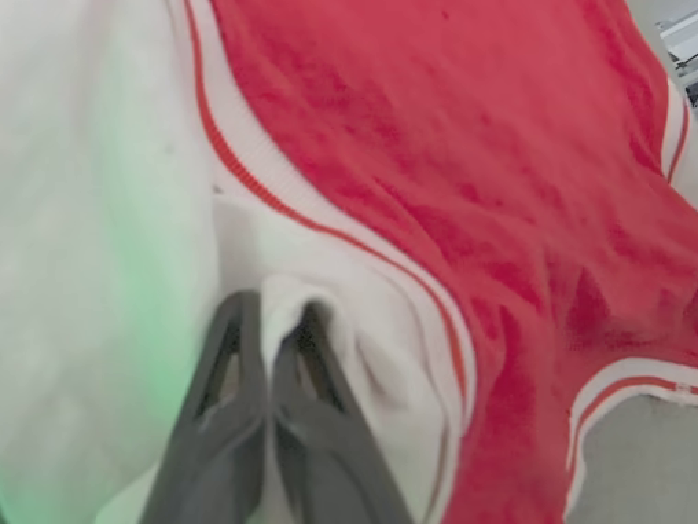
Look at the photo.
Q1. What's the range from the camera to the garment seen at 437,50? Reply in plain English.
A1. The photo places the garment seen at 437,50 at a depth of 7.5 in.

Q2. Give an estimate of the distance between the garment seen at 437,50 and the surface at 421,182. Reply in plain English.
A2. The real-world distance between the garment seen at 437,50 and the surface at 421,182 is approximately 1.9 in.

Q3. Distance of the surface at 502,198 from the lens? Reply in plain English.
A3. The distance from the camera to the surface at 502,198 is 7.4 in.

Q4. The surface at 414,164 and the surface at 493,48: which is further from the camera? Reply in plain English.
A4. Comparing the surface at 493,48 and the surface at 414,164, the more distant object is the surface at 493,48.

